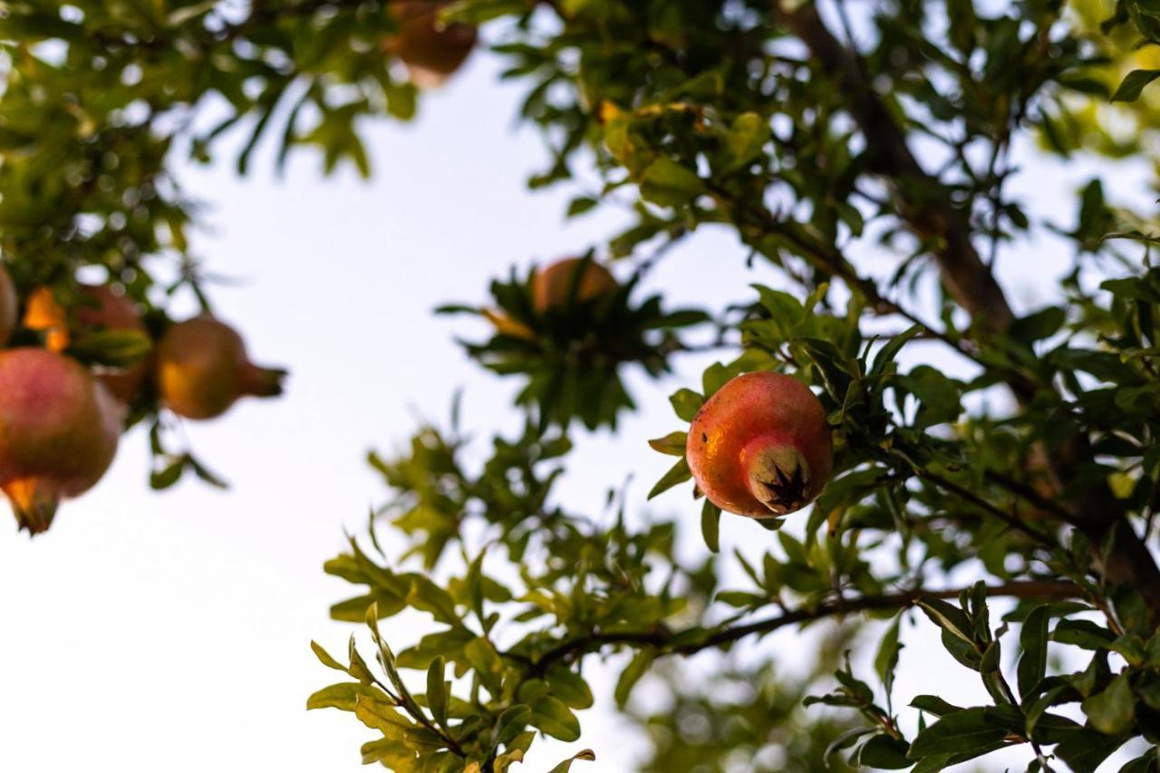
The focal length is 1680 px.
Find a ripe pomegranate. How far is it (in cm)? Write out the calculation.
Location: (761, 446)
Edges: (707, 496), (815, 396)
Span in pixels = sqrt((815 - 707)**2 + (496 - 396)**2) = 147 px
True span ~ 6.9 cm
Distance from the camera = focal length * true span / span in pixels = 1680 * 6.9 / 147 = 78.9 cm
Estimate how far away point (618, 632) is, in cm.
97.8
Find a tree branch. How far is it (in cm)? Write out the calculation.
Location: (792, 618)
Edges: (533, 664), (1076, 585)
Span in pixels = sqrt((1076 - 533)**2 + (664 - 585)**2) = 549 px
True span ~ 31.7 cm
Distance from the camera = focal length * true span / span in pixels = 1680 * 31.7 / 549 = 97.0 cm
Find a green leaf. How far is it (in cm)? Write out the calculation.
Location: (958, 734)
Edges: (911, 747), (1003, 728)
Span in pixels = sqrt((1003 - 911)**2 + (747 - 728)**2) = 94 px
True span ~ 4.3 cm
Distance from the camera = focal length * true span / span in pixels = 1680 * 4.3 / 94 = 76.9 cm
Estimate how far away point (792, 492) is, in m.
0.78
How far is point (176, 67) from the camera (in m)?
1.28
